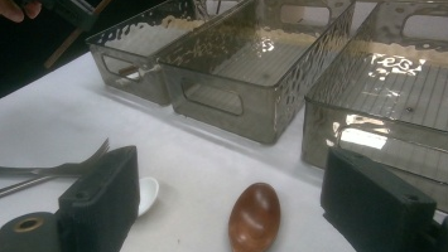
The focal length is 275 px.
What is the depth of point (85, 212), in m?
0.061
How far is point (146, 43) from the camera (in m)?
0.508
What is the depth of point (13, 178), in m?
0.329
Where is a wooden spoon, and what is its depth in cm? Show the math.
Position in the image: (251, 232)
Edge pixels: (229, 238), (275, 239)
Size in pixels = √((275 - 229)² + (239 - 238)²) = 46 px
True size ≈ 3.6 cm
Depth = focal length × true size / size in pixels = 275 × 3.6 / 46 = 21.5 cm
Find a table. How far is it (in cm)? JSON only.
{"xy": [39, 130], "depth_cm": 39.6}
